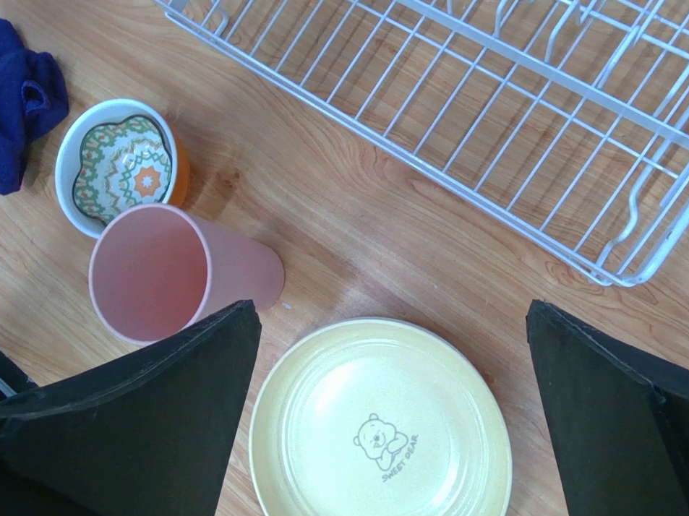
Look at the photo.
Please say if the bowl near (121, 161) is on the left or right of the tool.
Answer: left
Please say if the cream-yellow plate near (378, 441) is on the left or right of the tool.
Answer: left
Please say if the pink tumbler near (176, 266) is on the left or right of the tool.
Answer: left
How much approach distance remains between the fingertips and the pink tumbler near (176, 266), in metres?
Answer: 0.133m
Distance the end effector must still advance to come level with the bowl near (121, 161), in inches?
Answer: 9.9in
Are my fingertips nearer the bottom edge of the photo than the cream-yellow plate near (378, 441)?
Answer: no
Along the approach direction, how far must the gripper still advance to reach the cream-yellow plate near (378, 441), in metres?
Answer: 0.038m
